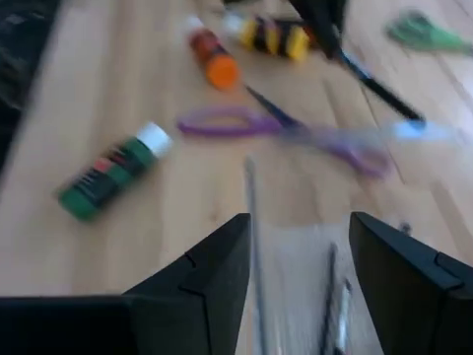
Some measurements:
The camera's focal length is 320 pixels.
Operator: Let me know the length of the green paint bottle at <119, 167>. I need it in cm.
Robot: 9.9
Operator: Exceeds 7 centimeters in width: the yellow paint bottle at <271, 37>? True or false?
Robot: False.
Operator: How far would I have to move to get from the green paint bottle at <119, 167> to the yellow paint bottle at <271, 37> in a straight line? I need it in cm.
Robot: 22.8
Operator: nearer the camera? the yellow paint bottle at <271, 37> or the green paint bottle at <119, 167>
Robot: green paint bottle
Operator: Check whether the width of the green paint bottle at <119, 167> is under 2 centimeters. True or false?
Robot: False.
